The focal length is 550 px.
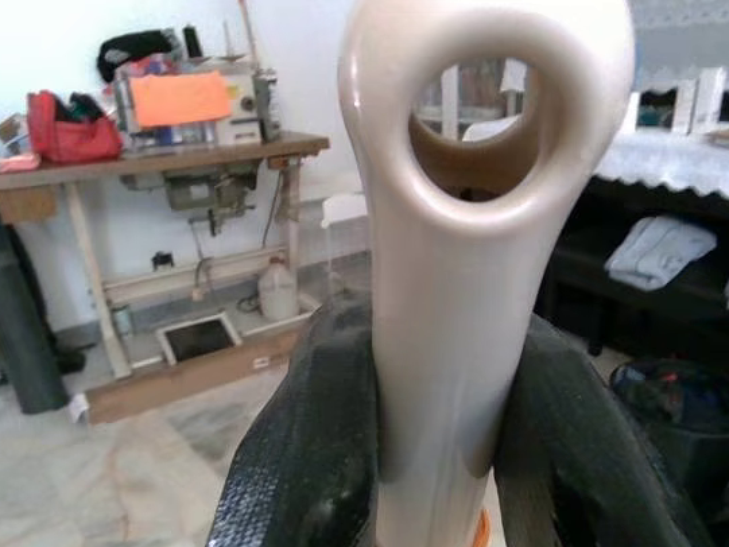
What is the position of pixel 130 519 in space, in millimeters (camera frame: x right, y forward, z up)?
(-482, 1129, -507)

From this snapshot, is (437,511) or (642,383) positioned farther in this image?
(642,383)

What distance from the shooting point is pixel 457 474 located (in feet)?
0.264

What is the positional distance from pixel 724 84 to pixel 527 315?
1418 mm

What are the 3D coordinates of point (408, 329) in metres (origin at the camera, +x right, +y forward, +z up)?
(0.006, 0.067, -0.007)

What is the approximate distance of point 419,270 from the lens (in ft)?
0.201

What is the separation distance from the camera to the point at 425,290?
62mm

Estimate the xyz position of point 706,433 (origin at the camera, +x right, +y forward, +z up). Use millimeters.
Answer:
(610, 932, -285)

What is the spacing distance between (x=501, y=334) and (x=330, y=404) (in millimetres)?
22

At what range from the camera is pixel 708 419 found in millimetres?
988

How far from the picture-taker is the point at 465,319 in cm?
6.3

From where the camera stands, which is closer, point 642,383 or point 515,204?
point 515,204

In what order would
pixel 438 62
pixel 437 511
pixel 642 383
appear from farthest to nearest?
pixel 642 383 > pixel 437 511 > pixel 438 62

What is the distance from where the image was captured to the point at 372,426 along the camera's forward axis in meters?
0.066

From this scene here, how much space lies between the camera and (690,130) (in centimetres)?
122.8

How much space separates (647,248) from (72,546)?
4.413ft

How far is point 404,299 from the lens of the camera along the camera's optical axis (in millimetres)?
65

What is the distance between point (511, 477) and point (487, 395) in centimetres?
1.4

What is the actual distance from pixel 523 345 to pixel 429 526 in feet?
0.115

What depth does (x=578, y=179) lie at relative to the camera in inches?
2.35

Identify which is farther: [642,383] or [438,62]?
[642,383]

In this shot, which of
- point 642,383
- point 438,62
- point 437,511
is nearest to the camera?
point 438,62

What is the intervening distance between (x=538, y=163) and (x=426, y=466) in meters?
0.046
